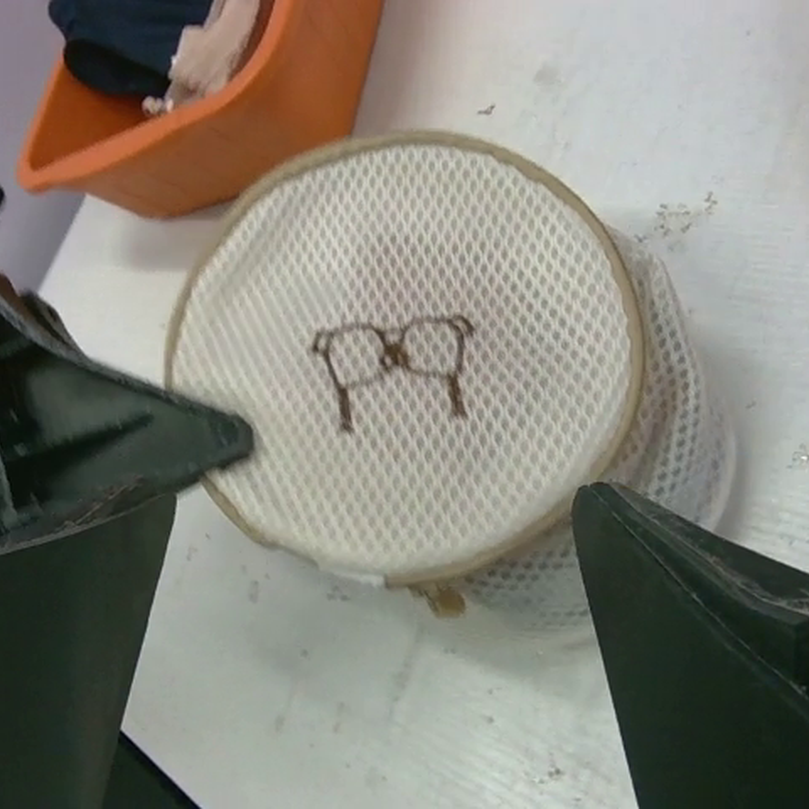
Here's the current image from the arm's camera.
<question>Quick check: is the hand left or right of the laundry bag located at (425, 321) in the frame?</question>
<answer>left</answer>
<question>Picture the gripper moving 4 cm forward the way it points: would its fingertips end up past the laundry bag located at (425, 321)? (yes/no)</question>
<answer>No.</answer>
